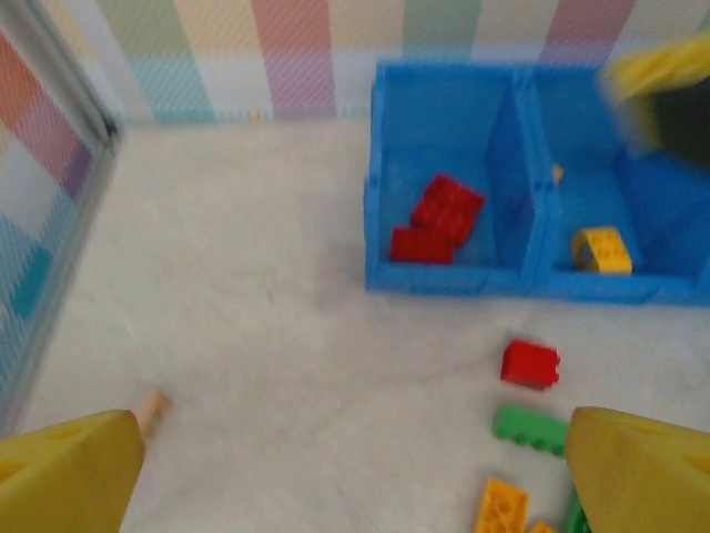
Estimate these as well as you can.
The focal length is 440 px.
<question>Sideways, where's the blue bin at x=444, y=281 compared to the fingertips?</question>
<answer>right by 89 millimeters</answer>
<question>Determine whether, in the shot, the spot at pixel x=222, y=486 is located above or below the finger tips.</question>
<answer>below</answer>
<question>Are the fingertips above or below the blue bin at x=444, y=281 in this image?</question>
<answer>below</answer>
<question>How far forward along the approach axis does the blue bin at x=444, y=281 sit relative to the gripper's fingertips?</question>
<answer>290 millimeters</answer>
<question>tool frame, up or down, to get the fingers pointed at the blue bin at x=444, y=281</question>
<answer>down</answer>
